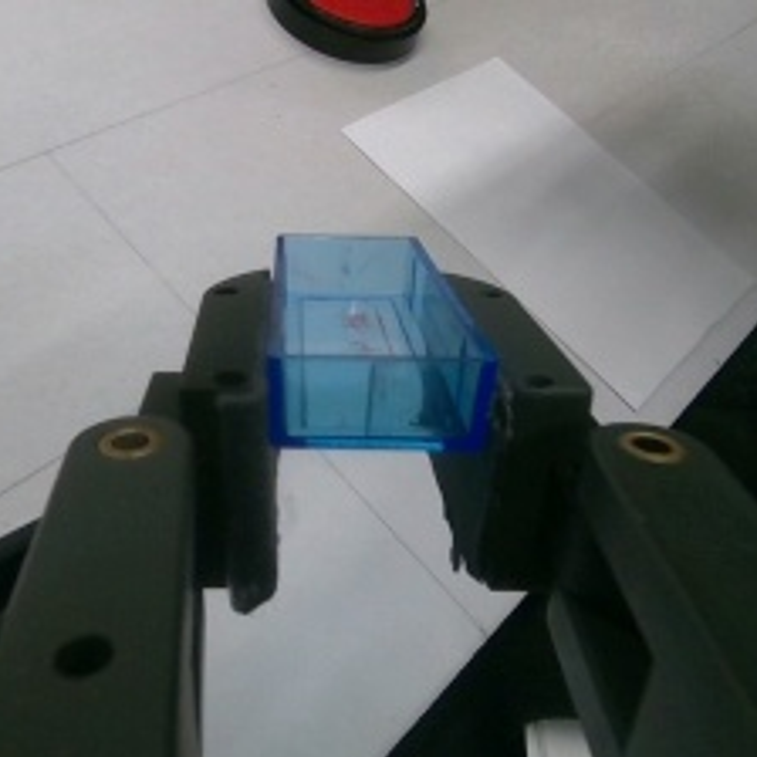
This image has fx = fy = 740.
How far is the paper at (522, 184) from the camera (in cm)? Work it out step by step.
True size ≈ 14.7 cm
Edge pixels: (423, 92), (692, 343)
Apparent size = √((692 - 423)² + (343 - 92)²) = 368 px
Distance from the camera = focal length × true size / apparent size = 740 × 14.7 / 368 = 29.6 cm
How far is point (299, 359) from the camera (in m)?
0.087
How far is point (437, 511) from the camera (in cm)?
20.9
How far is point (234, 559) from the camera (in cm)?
8.9
